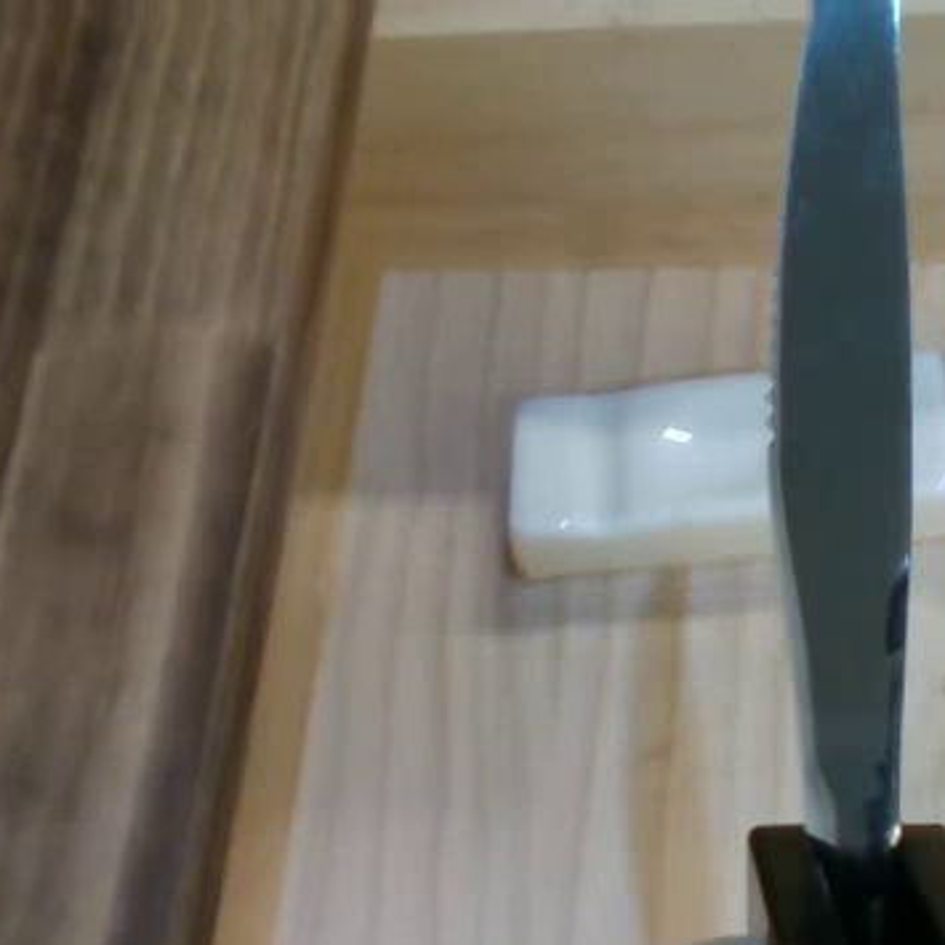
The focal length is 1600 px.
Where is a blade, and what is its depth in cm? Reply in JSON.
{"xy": [845, 344], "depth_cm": 14.9}
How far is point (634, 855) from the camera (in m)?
0.369
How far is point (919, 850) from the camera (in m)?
0.169
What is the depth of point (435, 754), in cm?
38.6
